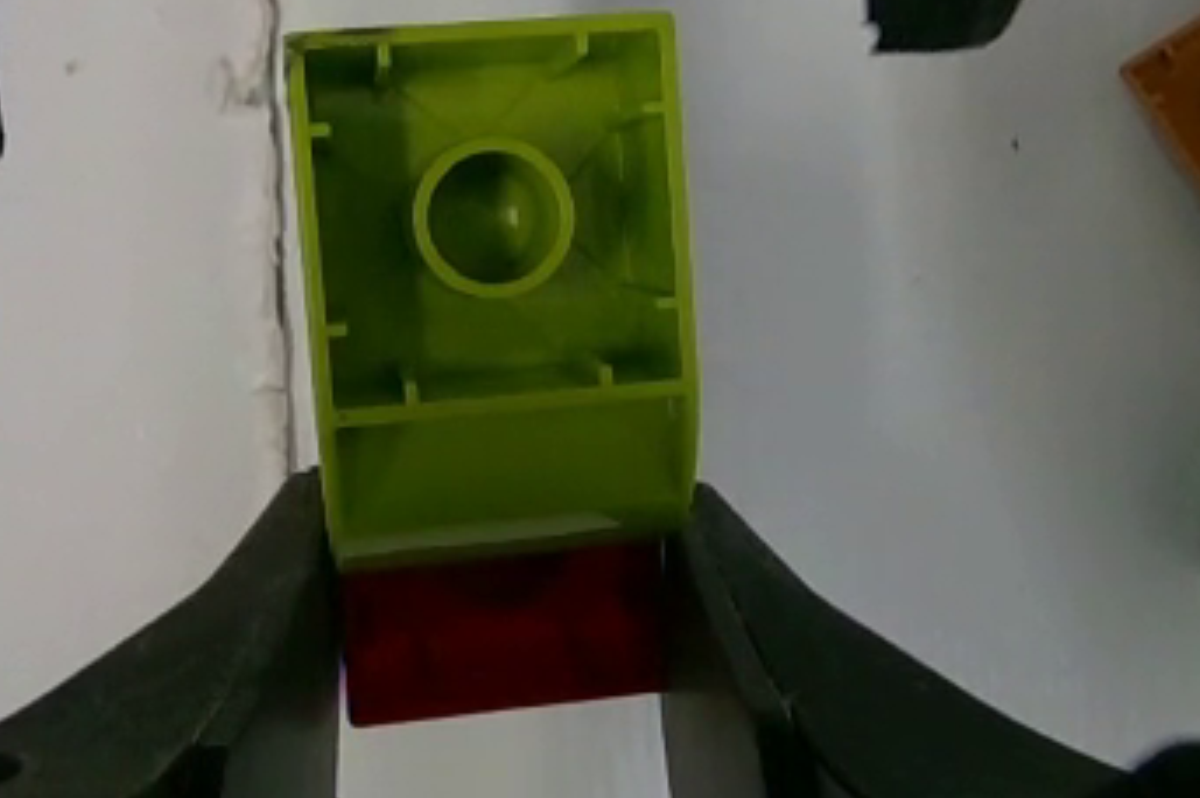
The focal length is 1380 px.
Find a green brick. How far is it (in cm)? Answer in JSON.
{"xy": [488, 169], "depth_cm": 11.7}
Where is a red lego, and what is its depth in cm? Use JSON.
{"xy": [533, 631], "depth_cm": 13.3}
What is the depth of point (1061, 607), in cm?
22.7
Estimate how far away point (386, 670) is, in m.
0.131
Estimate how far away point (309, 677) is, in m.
0.110
